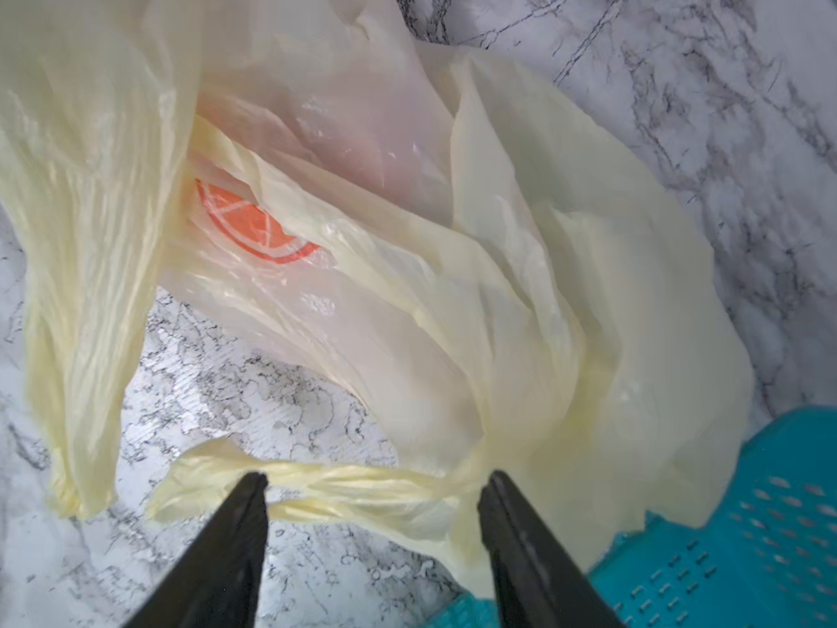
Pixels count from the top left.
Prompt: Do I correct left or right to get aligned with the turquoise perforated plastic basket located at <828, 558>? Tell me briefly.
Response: From what I can see, right.

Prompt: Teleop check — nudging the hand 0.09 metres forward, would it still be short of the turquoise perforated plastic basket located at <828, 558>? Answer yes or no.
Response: No

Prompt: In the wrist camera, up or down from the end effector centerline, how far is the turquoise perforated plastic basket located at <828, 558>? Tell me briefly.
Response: About 0.134 metres down.

